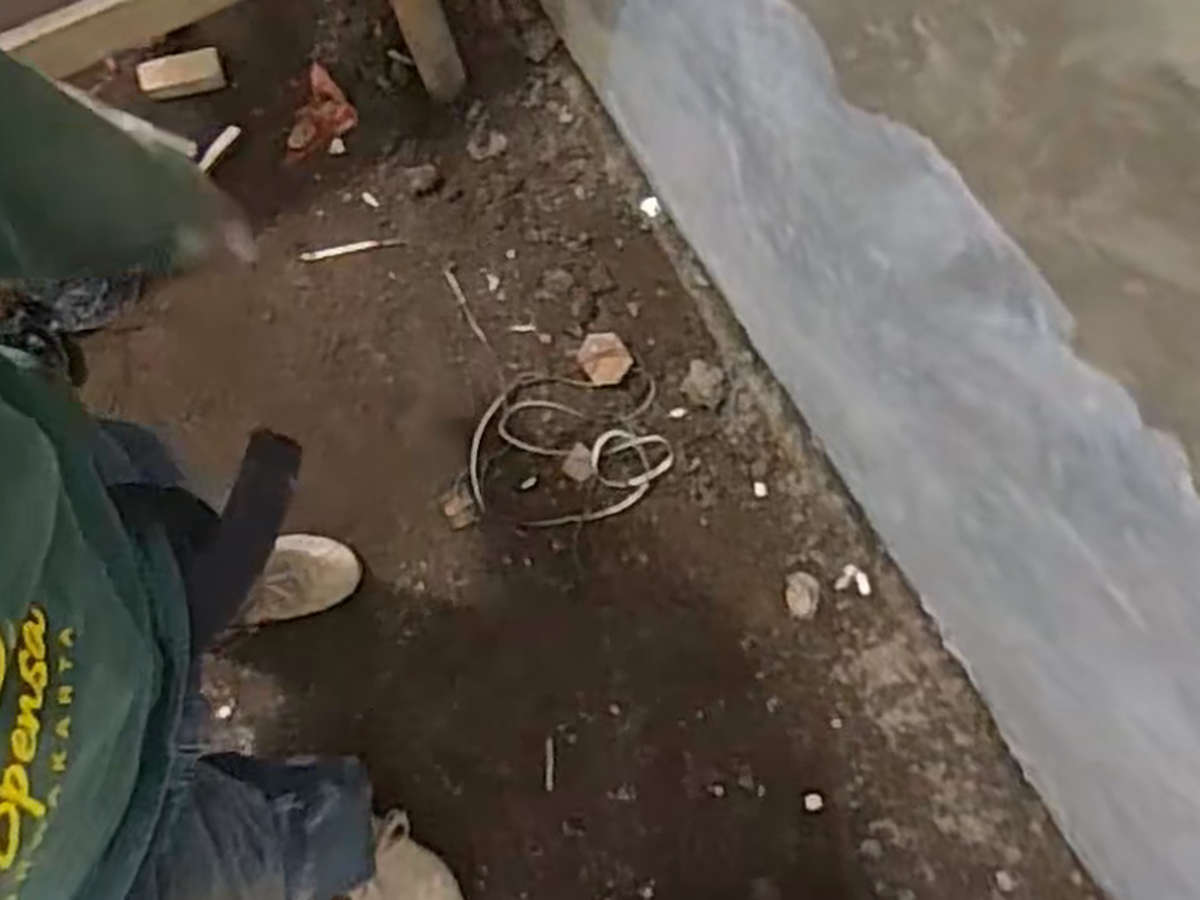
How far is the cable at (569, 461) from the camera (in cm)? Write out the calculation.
Opposite edges: (466, 455), (677, 455)
Actual size ≈ 27.6 cm
Size in pixels = 677 - 466 = 211 px
Focal length ≈ 1030 px
Depth = focal length × actual size / size in pixels = 1030 × 27.6 / 211 = 134.7 cm
